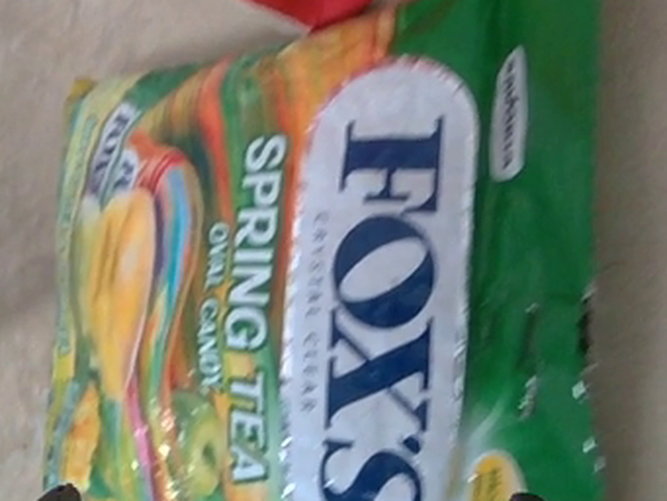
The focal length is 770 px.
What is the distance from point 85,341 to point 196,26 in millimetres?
99

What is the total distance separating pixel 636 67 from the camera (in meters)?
0.140

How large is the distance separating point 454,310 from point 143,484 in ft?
0.292

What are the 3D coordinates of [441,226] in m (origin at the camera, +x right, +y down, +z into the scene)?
(0.019, -0.004, 0.140)

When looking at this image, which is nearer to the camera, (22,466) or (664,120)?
(664,120)

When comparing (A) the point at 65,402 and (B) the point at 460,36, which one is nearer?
(B) the point at 460,36

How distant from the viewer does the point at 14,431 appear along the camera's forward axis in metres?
0.275

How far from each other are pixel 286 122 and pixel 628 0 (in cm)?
6.8

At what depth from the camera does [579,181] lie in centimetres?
13.0

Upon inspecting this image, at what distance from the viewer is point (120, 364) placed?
0.599 feet

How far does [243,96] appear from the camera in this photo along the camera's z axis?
0.171 m

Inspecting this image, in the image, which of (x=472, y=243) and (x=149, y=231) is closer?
(x=472, y=243)

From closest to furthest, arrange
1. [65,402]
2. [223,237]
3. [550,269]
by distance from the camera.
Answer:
1. [550,269]
2. [223,237]
3. [65,402]

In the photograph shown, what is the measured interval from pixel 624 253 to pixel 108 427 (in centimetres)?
12.4

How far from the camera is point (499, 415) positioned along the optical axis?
0.129 meters

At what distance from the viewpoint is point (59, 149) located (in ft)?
0.906

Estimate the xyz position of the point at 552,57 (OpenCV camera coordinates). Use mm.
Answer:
(38, -33, 136)

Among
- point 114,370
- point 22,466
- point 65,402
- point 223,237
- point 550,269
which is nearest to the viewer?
point 550,269

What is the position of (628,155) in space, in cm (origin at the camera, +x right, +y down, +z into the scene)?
(5.2, -1.7, 13.9)

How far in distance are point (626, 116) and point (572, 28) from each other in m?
0.019

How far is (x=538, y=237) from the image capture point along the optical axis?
0.432 feet

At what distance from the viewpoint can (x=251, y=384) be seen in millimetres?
153
